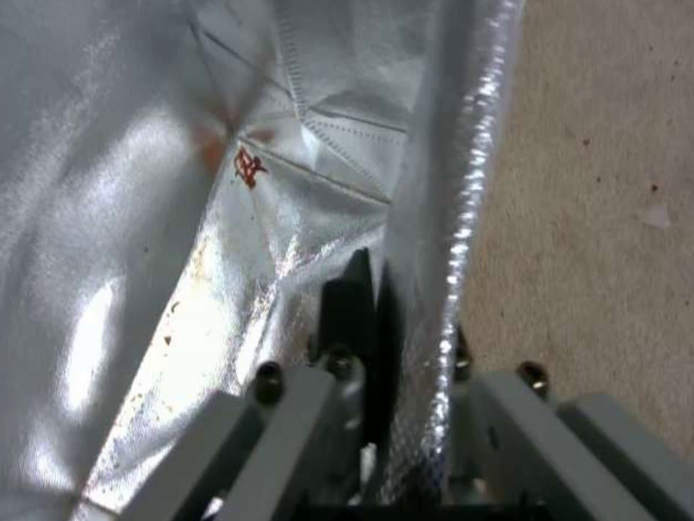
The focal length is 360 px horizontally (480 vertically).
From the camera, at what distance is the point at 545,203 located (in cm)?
31.3

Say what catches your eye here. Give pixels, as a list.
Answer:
- bag [140, 215]

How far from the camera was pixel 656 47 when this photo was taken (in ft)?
1.127

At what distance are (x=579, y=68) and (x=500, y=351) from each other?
226 millimetres

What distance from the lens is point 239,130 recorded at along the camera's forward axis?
352mm

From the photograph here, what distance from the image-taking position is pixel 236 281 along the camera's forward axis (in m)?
0.316

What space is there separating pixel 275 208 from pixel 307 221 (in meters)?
0.031

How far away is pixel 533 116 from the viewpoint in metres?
0.335

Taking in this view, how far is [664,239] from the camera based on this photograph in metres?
0.298

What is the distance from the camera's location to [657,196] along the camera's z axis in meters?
0.307

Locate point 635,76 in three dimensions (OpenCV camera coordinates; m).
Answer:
(0.274, -0.132, 0.337)

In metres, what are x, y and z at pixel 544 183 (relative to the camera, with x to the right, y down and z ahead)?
(0.176, -0.051, 0.317)

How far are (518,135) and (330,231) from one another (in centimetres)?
18.7

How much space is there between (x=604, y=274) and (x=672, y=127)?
132 mm

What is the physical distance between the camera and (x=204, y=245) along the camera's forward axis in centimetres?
32.4
